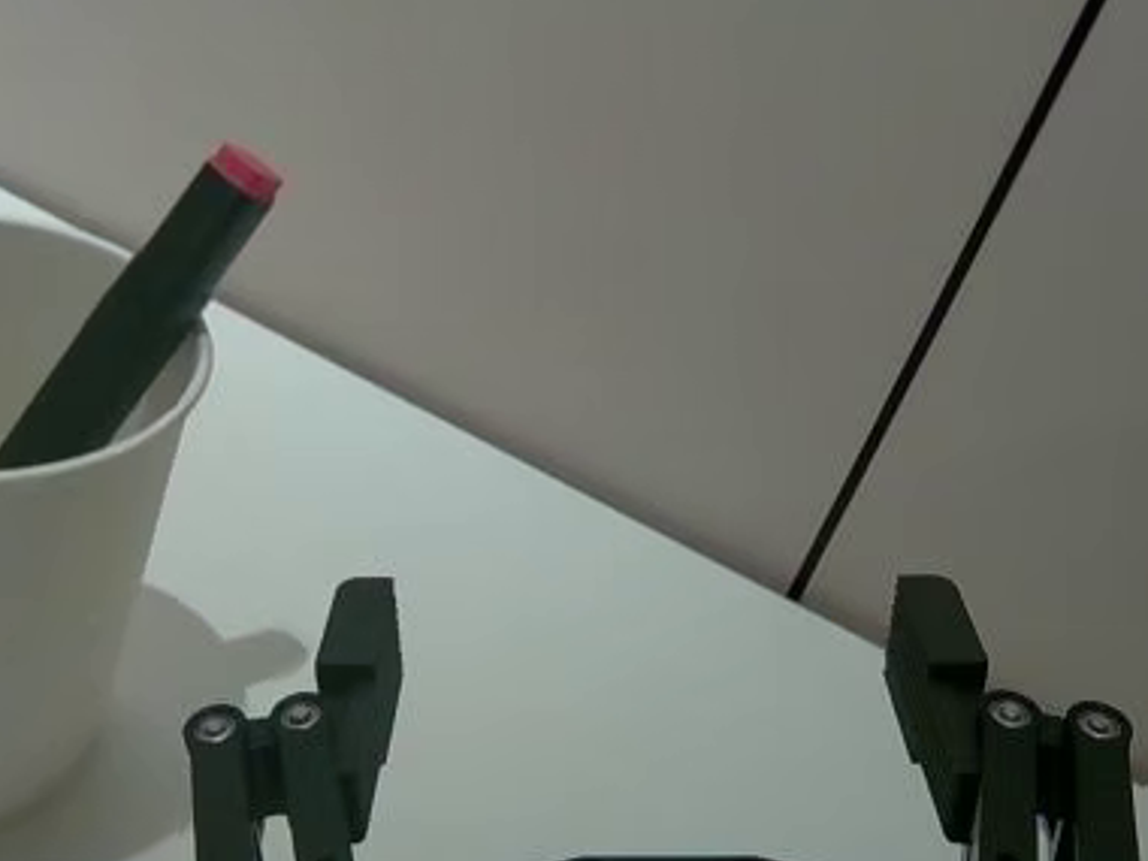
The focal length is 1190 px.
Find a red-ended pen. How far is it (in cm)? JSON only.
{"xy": [152, 303], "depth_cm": 23.2}
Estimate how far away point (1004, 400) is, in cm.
35.9
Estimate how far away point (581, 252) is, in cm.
39.3
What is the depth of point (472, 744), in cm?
31.8
